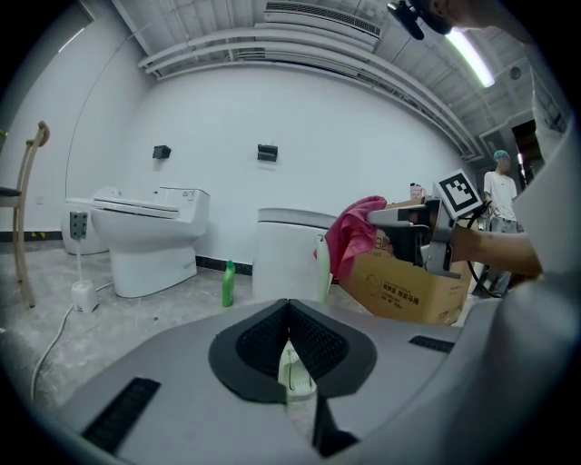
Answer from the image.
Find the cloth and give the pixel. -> 355,231
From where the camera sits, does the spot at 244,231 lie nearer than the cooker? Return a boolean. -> not in view
